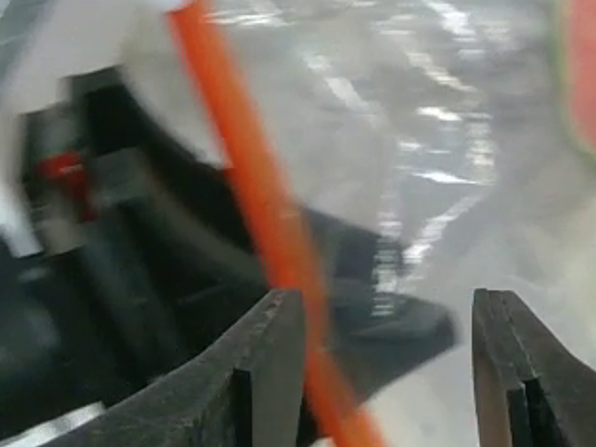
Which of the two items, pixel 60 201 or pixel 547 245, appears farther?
pixel 547 245

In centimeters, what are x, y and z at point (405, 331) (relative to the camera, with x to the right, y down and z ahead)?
(3.3, 3.3, 25.0)

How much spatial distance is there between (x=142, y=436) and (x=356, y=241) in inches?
7.96

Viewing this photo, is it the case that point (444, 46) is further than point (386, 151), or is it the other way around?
point (386, 151)

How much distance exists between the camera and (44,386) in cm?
22.7

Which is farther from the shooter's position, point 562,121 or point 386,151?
point 386,151

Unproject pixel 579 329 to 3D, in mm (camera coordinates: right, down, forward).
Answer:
(113, 43, 321)

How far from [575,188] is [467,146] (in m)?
0.048

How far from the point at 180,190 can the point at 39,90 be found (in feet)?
0.592

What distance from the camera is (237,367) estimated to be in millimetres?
105

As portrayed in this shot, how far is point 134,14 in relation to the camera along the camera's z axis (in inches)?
16.73

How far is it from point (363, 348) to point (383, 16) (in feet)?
0.521

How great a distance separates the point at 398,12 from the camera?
342 millimetres

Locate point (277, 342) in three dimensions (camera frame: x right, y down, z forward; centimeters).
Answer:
(-0.2, 1.7, 12.1)

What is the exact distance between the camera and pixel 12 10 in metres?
0.183

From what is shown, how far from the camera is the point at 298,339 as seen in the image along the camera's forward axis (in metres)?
0.144

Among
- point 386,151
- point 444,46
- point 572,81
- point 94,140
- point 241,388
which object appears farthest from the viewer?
point 386,151

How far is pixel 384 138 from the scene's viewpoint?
1.168ft

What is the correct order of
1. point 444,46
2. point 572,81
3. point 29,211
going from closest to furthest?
point 29,211 → point 572,81 → point 444,46

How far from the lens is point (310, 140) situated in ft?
1.243

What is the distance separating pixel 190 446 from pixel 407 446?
0.314 metres

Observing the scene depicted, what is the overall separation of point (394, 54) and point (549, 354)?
25.7 centimetres

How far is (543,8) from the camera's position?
30.7cm
